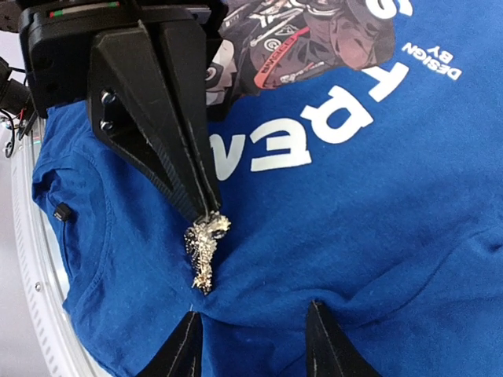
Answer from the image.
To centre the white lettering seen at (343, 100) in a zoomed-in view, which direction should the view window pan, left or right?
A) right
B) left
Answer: A) right
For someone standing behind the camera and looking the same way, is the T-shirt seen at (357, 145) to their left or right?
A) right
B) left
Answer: A) right
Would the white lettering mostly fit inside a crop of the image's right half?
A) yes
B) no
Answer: A) yes
